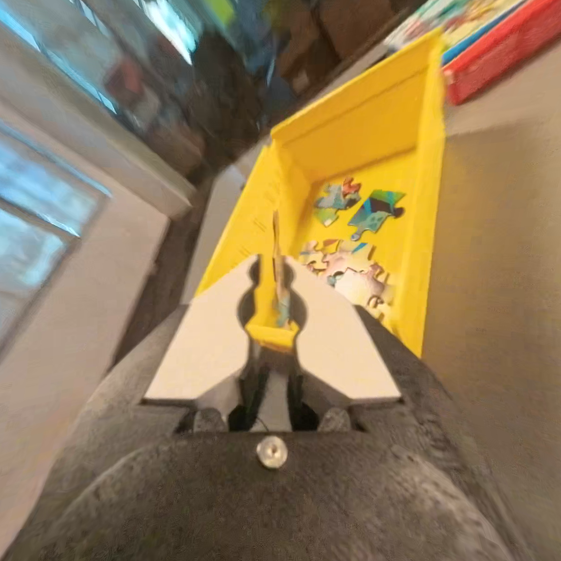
Operator: farther from camera: point (x=229, y=318) or point (x=82, y=249)?
A: point (x=229, y=318) B: point (x=82, y=249)
Robot: B
Operator: Measure point (x=266, y=164) to point (x=82, y=249), straight line.
A: 2.85 m B: 5.09 m
Robot: A
Operator: Is point (x=243, y=382) nearer the camera than point (x=266, y=164) is?
A: Yes B: No
Robot: A
Operator: Distance from point (x=40, y=175) to point (x=426, y=157)?
A: 1.00 m B: 3.52 m C: 1.87 m D: 6.61 m
Robot: B
Operator: Where along the depth axis is point (x=40, y=175), counting from the camera?
A: 2.44 m B: 4.06 m C: 1.46 m
Robot: A
Operator: Which is closer to where the photo was taken from, point (x=74, y=280) or point (x=426, y=157)?
A: point (x=74, y=280) B: point (x=426, y=157)
Robot: B
Operator: What's the as-the-crow-flies distance from point (x=229, y=318) to point (x=74, y=280)?
A: 12.78 m B: 2.89 m C: 6.08 m
Robot: B
